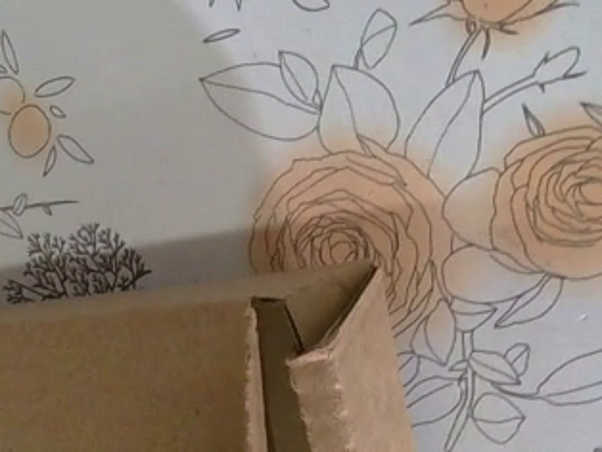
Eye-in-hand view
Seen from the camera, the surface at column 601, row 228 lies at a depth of 134 millimetres.
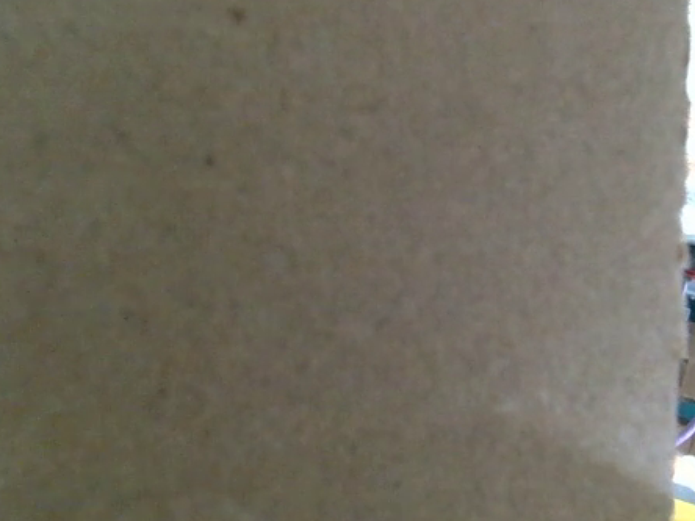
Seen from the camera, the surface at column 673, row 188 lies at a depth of 56 millimetres.
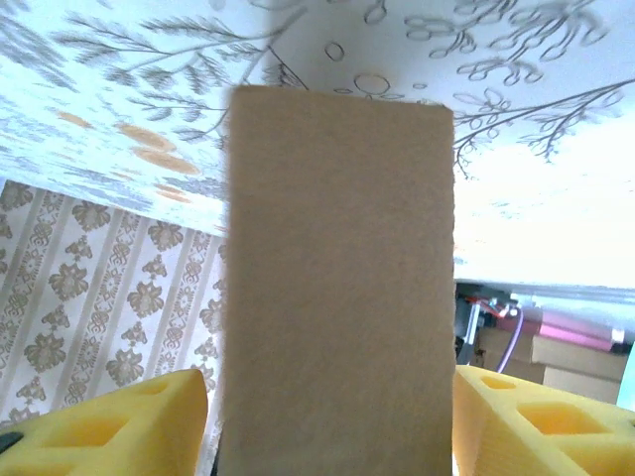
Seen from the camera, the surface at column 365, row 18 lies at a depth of 74 millimetres.
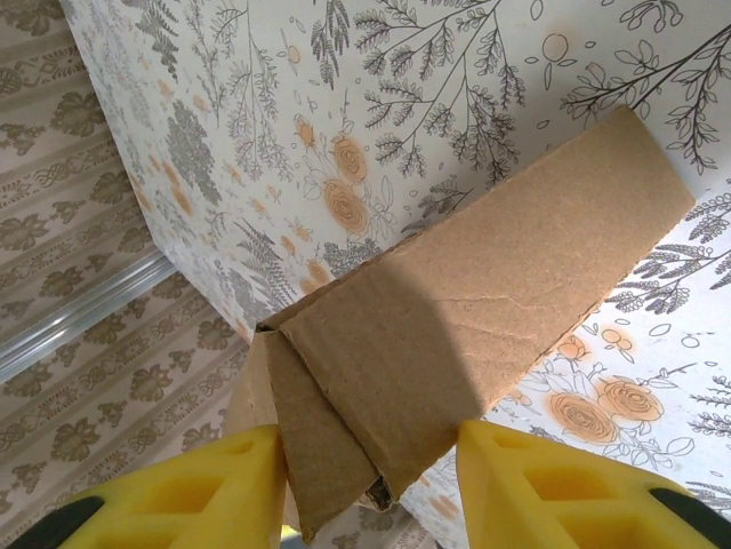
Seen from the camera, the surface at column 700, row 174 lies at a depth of 143 millimetres.
